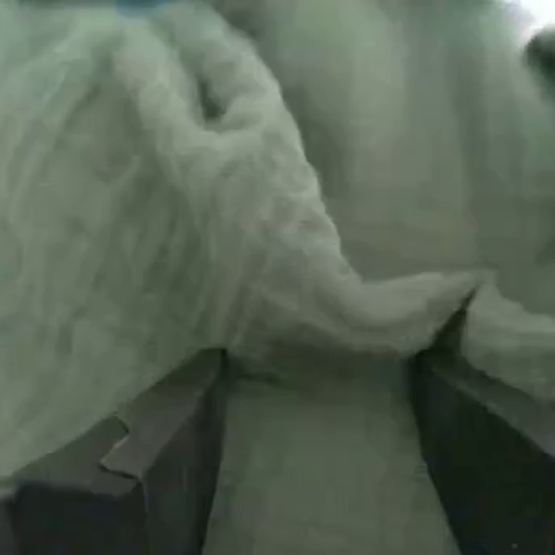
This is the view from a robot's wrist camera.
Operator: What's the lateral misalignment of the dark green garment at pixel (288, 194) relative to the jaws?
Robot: I'd say 0.7 centimetres left.
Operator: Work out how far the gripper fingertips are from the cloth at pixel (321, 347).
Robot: Approximately 1.6 centimetres.
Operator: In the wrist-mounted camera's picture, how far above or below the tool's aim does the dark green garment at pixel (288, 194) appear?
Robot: I'd say 4.0 centimetres up.
